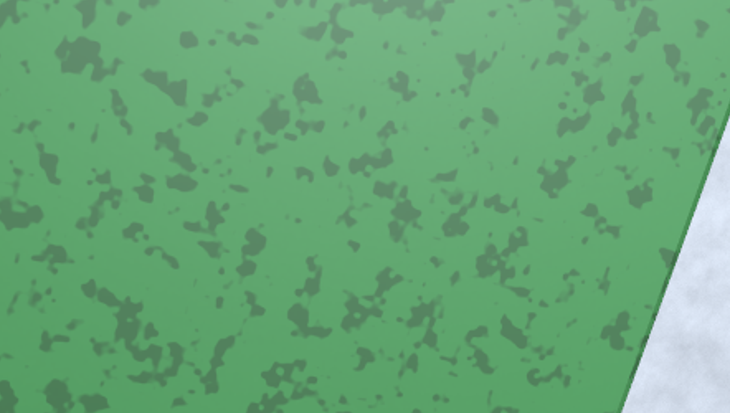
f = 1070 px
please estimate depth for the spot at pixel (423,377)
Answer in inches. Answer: roughly 5.7 inches
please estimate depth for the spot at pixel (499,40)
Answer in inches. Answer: roughly 5.4 inches
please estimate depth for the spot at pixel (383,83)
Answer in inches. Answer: roughly 5.3 inches
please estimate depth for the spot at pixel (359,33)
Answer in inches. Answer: roughly 5.3 inches
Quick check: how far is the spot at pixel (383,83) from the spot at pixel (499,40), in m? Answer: roughly 0.016 metres
